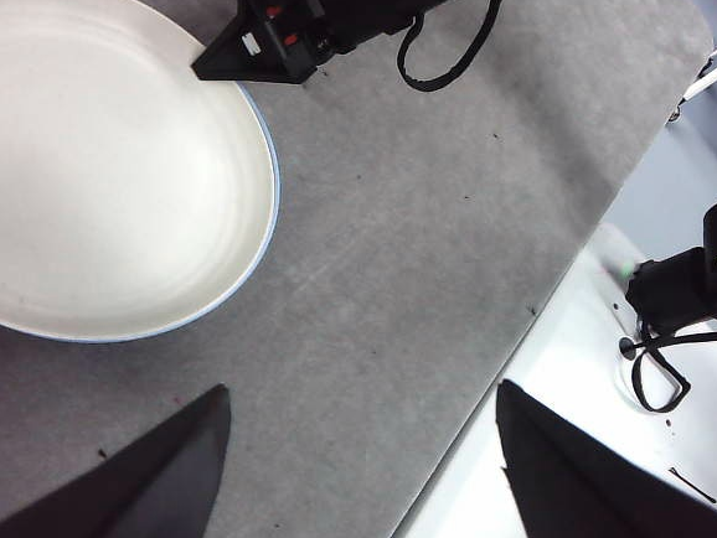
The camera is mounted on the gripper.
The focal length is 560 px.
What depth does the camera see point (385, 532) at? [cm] 34 centimetres
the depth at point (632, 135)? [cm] 61 centimetres
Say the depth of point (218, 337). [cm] 33 centimetres
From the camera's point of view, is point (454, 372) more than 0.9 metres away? No
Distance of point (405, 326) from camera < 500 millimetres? Yes
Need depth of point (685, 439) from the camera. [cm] 48 centimetres
